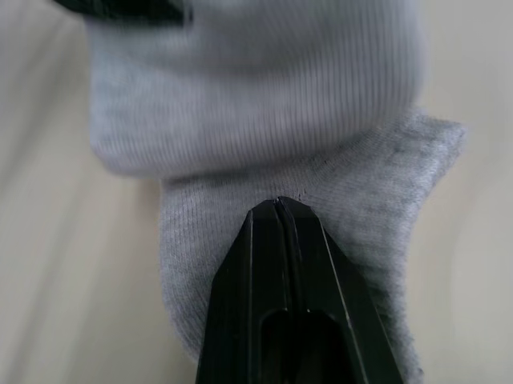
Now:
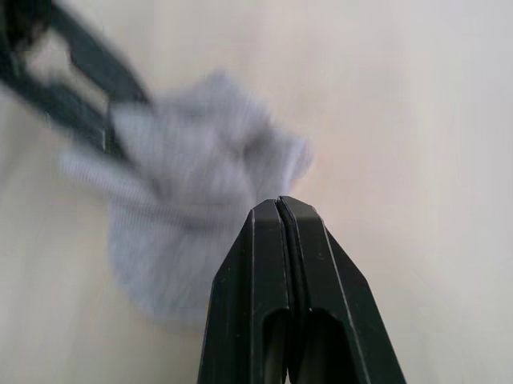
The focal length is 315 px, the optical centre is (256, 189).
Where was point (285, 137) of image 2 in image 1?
[425, 125]
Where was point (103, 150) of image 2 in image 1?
moved
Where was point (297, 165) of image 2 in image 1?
[438, 169]
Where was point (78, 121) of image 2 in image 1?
moved
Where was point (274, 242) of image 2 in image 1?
on the gripper
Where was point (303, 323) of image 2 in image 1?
on the gripper
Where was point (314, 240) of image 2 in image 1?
on the gripper
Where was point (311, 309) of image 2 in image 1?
on the gripper
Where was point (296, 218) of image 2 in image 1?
on the gripper
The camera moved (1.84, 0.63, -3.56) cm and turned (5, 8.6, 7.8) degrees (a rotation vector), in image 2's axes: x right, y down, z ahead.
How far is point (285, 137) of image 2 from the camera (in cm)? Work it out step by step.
Same point in image 1: (425, 125)
Lens distortion: small
With the camera's turn undone = (425, 125) rotated by (-5, -8.6, -7.8) degrees = (359, 139)
Parallax in x = 359 - 285 = 74 px
Pixels from centre = 359 - 256 = 103 px
Depth = (focal length * move right - pixels from centre * move ahead) / parallax = (315 * 1.84 - 103 * (-3.56)) / 74 = (579.6 - (-366.68)) / 74 = 946.28 / 74 = 12.8 cm
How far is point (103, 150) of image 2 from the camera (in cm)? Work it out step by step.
Same point in image 1: it moved, so can't triangulate
Depth by eye ~ 12.6 cm
